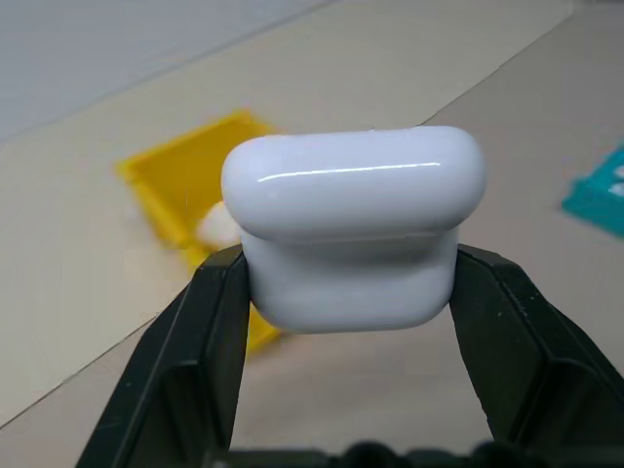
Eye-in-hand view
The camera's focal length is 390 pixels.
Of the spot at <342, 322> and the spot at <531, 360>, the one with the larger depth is the spot at <342, 322>.
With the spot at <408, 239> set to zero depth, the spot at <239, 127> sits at 0.231 meters.
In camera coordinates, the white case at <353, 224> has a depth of 0.071 meters.
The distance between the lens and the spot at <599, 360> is 0.061 meters.
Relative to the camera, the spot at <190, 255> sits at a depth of 0.225 meters.
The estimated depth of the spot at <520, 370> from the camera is 0.065 meters.
